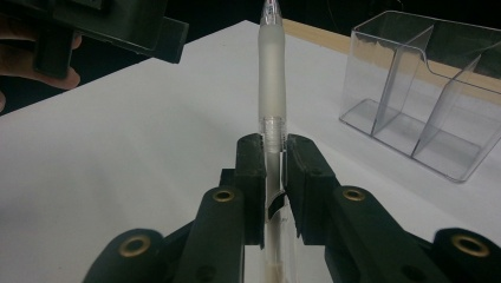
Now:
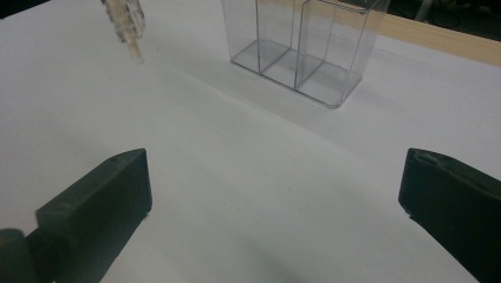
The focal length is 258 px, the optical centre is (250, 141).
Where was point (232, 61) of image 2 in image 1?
[340, 120]
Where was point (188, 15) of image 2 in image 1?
[291, 70]
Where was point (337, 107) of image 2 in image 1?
[463, 183]
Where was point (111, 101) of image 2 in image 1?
[228, 147]
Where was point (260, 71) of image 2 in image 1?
[372, 133]
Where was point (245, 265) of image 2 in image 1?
out of view
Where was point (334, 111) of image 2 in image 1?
[460, 186]
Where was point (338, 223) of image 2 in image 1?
out of view
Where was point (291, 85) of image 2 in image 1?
[407, 152]
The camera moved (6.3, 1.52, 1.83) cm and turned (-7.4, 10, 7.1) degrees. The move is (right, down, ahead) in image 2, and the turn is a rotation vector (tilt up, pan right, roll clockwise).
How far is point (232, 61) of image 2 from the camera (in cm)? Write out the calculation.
In image 1: (340, 120)
Lens distortion: small
Without the rotation = (340, 120) rotated by (7.4, -10, -7.1) degrees = (288, 79)
Shift in x = 288 - 232 = 56 px
Pixels from centre = 288 - 250 = 38 px
Depth = (focal length × move right - pixels from centre × move ahead) / shift = (258 × 6.3 - 38 × 1.83) / 56 = (1625.4 - 69.54) / 56 = 1555.86 / 56 = 27.8 cm
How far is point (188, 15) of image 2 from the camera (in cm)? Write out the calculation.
In image 1: (291, 70)
Lens distortion: small
Without the rotation = (291, 70) rotated by (7.4, -10, -7.1) degrees = (235, 32)
Shift in x = 235 - 188 = 47 px
Pixels from centre = 235 - 250 = -15 px
Depth = (focal length × move right - pixels from centre × move ahead) / shift = (258 × 6.3 - (-15) × 1.83) / 47 = (1625.4 - (-27.45)) / 47 = 1652.85 / 47 = 35.2 cm
